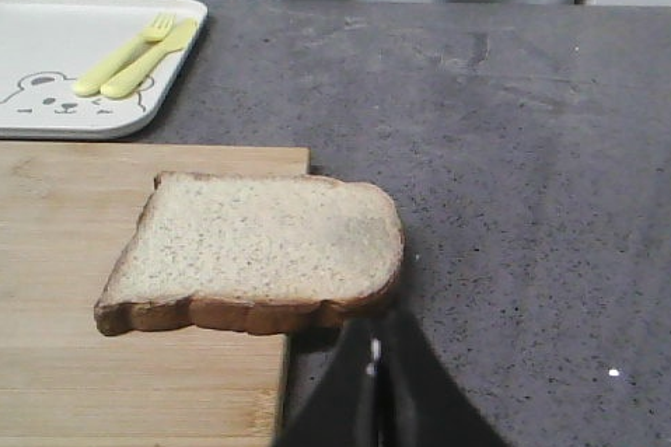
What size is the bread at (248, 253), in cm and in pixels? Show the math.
True size ≈ 13.5 cm
Edges: (122, 253), (401, 253)
Size in the image = 401 − 122 = 279 px
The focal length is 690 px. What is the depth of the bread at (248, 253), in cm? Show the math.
Distance from the camera = focal length × true size / size in the image = 690 × 13.5 / 279 = 33.4 cm
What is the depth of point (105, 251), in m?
0.361
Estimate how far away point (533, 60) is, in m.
0.624
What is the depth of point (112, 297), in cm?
30.7
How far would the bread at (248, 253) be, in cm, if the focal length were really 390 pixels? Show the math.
Distance from the camera = focal length × true size / size in the image = 390 × 13.5 / 279 = 18.9 cm
